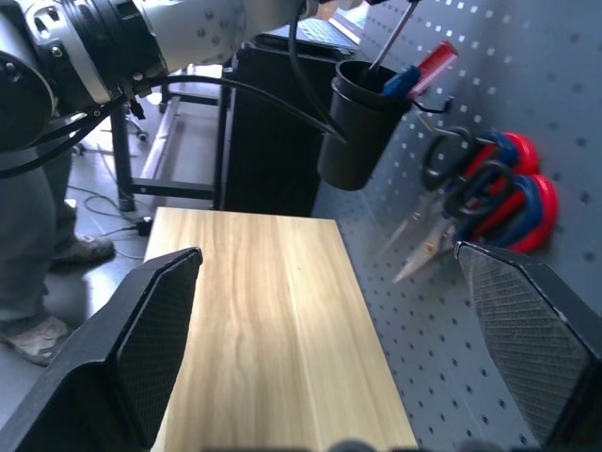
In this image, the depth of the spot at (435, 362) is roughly three hundred thirty-nine millimetres.
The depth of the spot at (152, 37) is two hundred twenty-nine millimetres.
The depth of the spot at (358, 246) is five hundred forty-three millimetres.
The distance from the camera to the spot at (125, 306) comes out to seventy millimetres.
